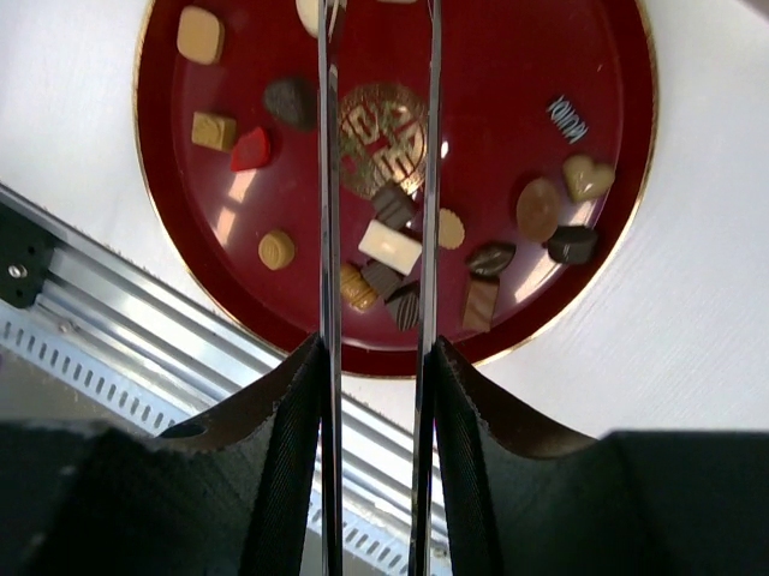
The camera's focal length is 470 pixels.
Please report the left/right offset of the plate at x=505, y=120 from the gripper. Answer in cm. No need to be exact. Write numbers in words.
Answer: Right seven centimetres
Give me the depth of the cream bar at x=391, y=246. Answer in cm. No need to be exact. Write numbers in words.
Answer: Twenty-nine centimetres
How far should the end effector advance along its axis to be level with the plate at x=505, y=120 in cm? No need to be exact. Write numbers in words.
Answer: Seventeen centimetres
